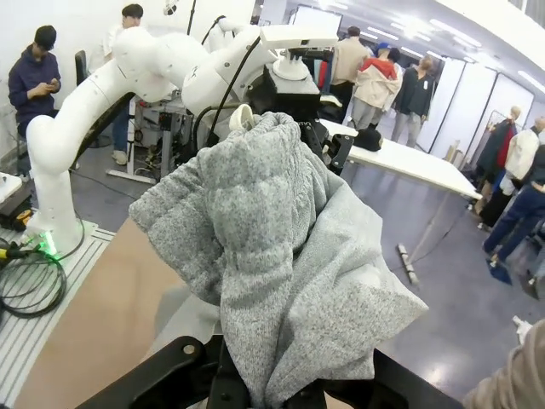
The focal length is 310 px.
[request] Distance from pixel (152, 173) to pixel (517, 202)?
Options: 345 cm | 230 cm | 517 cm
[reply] 345 cm
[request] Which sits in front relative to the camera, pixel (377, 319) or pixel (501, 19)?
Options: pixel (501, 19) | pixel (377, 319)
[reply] pixel (377, 319)
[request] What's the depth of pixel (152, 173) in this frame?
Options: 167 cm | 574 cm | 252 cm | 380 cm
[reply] 252 cm
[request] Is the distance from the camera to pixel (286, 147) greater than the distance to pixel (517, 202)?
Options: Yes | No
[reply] No
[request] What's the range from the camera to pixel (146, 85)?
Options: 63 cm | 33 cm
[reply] 63 cm
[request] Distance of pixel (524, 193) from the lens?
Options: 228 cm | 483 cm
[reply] 228 cm
